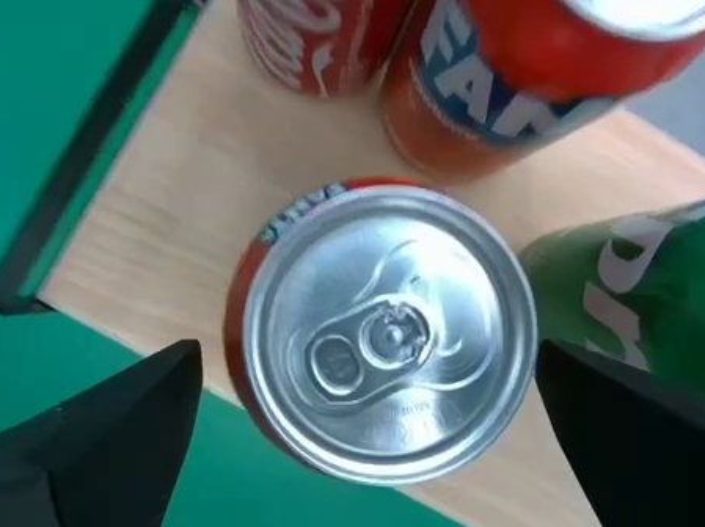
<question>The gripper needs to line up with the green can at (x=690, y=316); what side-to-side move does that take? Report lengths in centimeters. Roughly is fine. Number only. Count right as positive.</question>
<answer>+7</answer>
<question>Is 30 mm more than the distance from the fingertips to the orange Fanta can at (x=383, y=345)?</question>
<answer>yes</answer>
